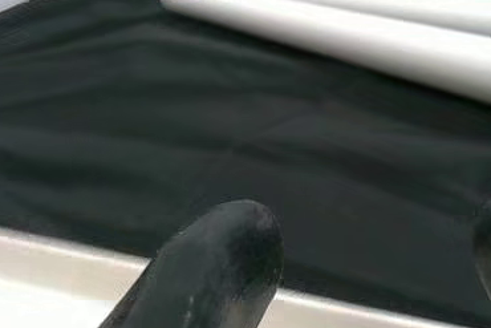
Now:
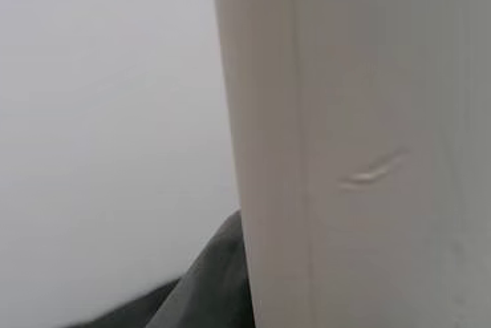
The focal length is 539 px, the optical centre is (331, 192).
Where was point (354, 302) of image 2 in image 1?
out of view
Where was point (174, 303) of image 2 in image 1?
on the gripper
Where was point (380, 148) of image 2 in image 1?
out of view
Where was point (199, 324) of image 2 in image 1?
on the gripper
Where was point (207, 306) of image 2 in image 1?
on the gripper
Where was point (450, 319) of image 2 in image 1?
out of view
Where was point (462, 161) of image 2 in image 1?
out of view
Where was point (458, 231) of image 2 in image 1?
out of view
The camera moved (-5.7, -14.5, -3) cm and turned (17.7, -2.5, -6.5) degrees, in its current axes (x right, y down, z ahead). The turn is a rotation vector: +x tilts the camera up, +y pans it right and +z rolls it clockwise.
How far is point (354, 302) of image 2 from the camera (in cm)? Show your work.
In image 1: out of view, so can't triangulate
Depth by eye ~ 5.5 cm
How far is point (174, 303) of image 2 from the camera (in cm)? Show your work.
In image 1: it moves with the camera, so can't triangulate
Depth by eye ~ 6.6 cm
